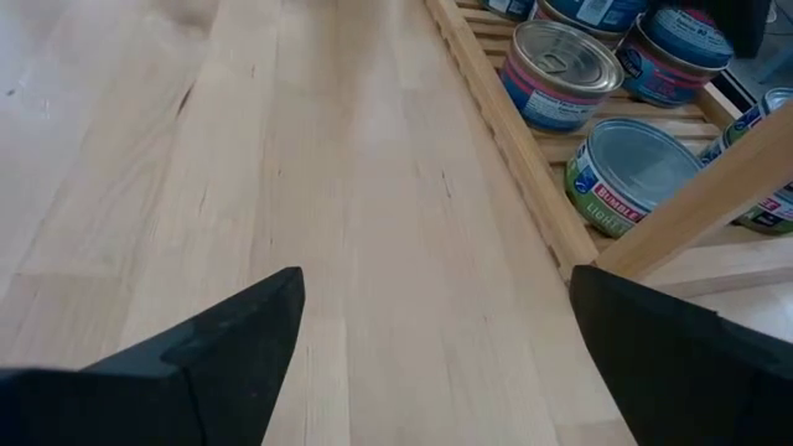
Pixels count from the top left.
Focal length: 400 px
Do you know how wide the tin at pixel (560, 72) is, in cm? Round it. ~8 centimeters
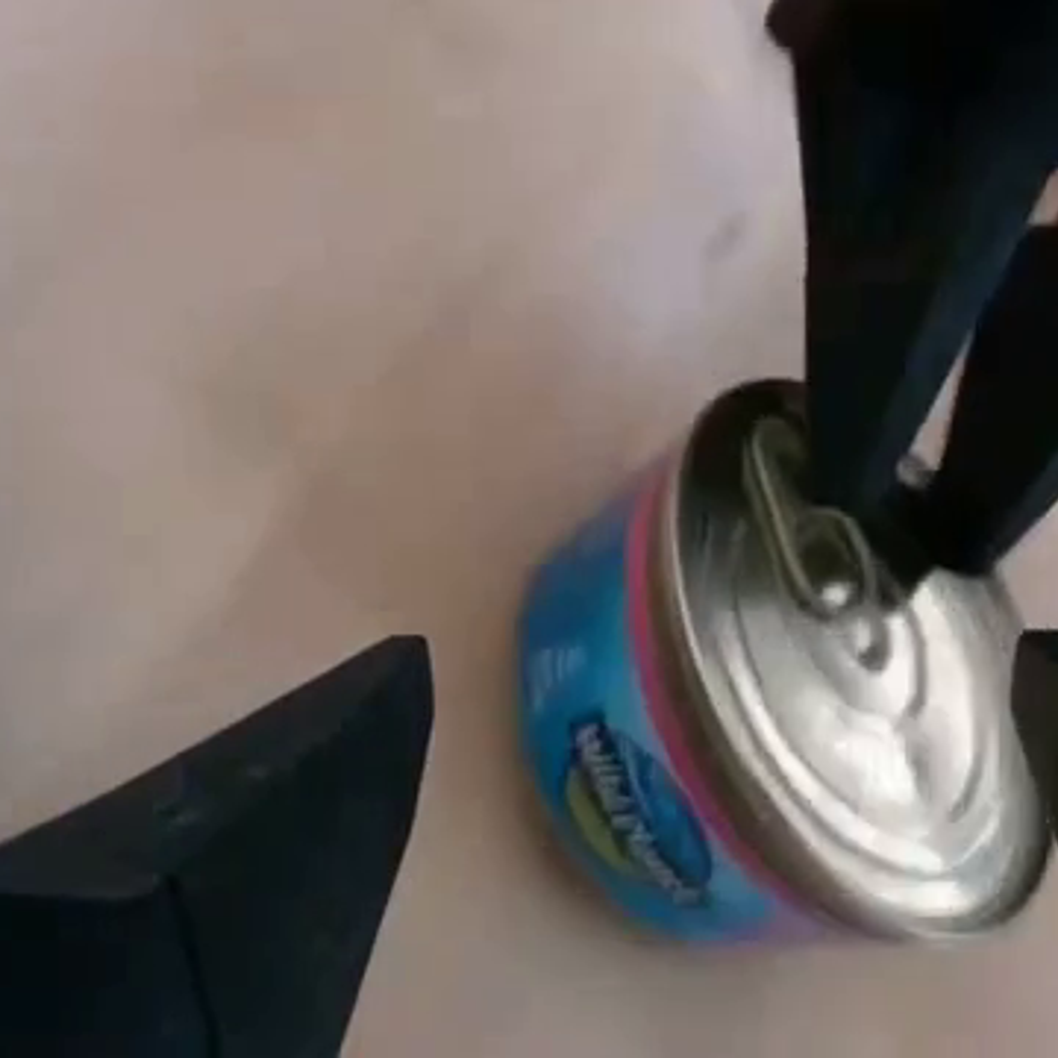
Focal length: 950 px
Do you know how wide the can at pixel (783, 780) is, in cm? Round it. ~8 centimeters
